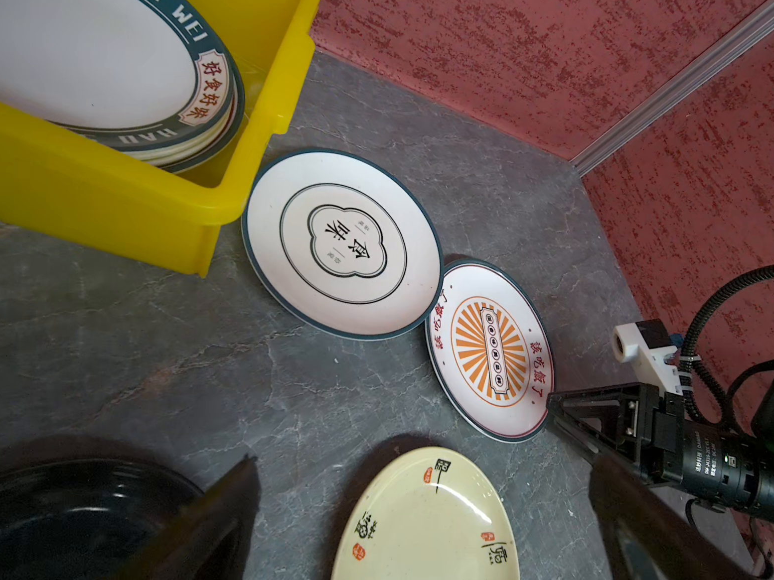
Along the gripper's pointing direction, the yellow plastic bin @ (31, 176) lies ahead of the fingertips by 92 mm.
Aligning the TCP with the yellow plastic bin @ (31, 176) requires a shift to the left.
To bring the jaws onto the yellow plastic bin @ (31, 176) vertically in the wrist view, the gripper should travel 61 mm up.
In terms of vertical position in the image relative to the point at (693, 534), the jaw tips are further up.
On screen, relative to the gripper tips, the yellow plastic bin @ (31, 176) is higher.
